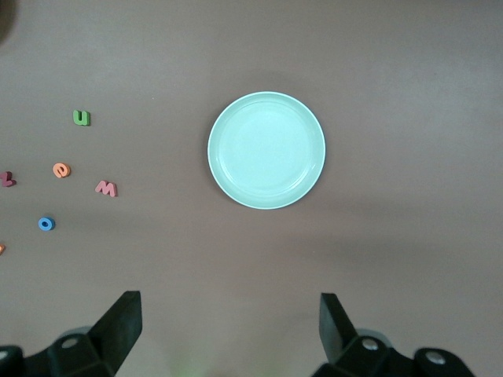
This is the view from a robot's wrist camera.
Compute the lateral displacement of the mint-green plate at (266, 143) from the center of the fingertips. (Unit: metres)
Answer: Right 0.036 metres.
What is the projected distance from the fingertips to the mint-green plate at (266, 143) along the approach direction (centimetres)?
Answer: 38.0 centimetres.
